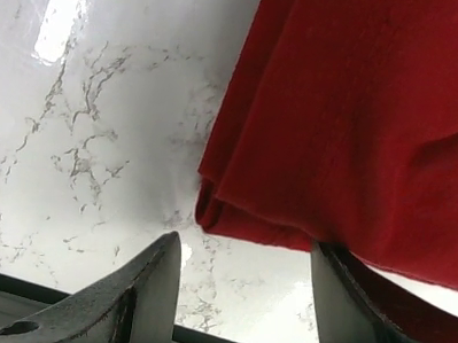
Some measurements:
How much distance separates the camera from the red fabric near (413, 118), in cm? Number only. 12.1
Please check if the fingers are aligned to the red fabric within 4 centimeters. no
